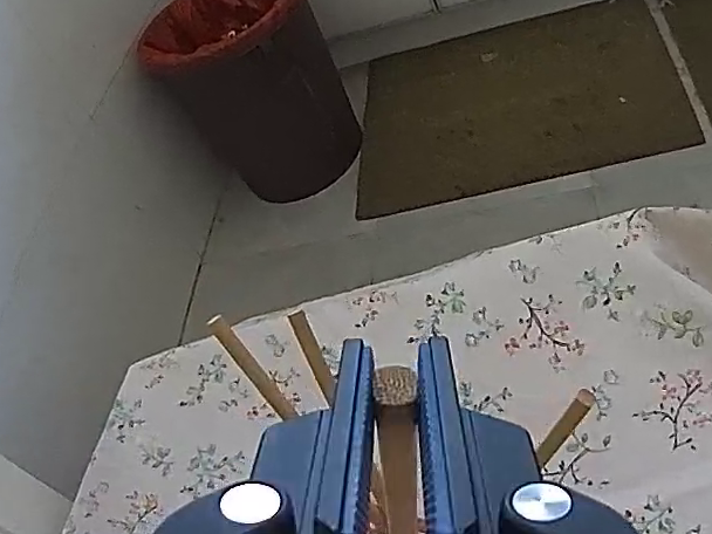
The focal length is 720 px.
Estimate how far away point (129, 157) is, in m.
0.954
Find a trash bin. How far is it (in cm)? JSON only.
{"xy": [235, 45], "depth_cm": 88.5}
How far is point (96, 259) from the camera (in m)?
0.846
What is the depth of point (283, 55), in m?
0.941
